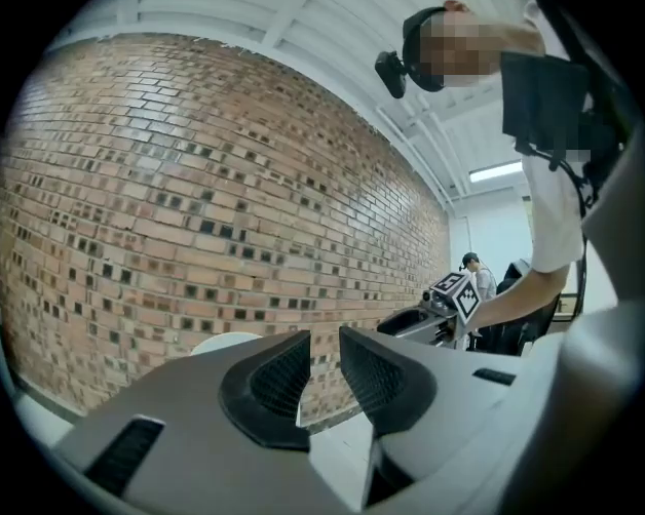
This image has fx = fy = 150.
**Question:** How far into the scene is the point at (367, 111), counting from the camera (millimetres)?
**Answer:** 1093 mm

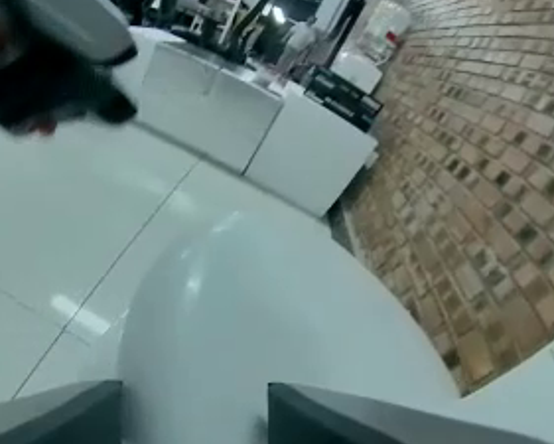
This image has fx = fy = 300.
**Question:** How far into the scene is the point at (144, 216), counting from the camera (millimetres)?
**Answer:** 946 mm

